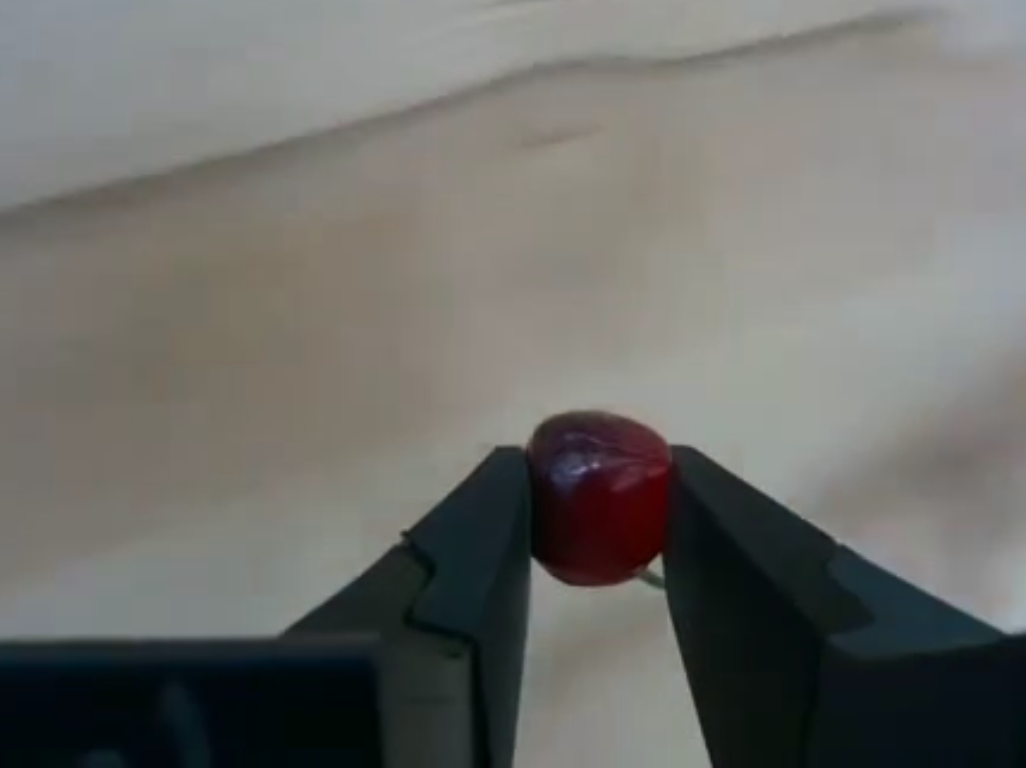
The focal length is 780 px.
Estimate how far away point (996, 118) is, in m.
0.19
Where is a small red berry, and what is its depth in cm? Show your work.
Position in the image: (599, 496)
Endpoints: (599, 412), (599, 584)
Size in pixels = 584 − 412 = 172 px
Physical size ≈ 2.3 cm
Distance = focal length × physical size ÷ size in pixels = 780 × 2.3 ÷ 172 = 10.4 cm
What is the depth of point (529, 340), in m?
0.14
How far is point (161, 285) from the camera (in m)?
0.11
